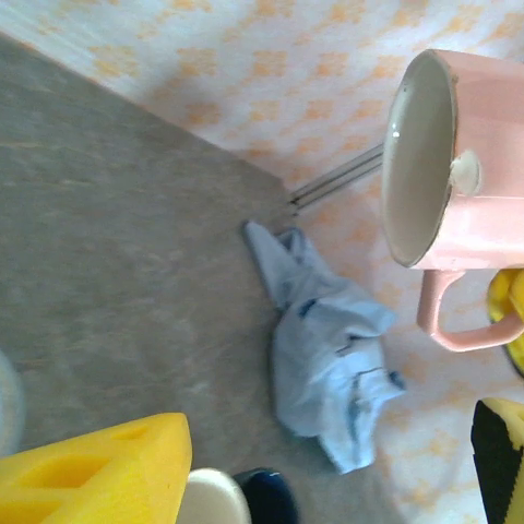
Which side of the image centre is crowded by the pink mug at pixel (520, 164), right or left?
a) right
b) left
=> a
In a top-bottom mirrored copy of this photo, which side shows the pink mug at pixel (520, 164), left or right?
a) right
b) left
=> a
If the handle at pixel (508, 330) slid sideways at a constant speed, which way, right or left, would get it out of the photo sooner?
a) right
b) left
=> a
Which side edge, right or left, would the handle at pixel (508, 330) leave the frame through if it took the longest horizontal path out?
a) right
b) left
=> b
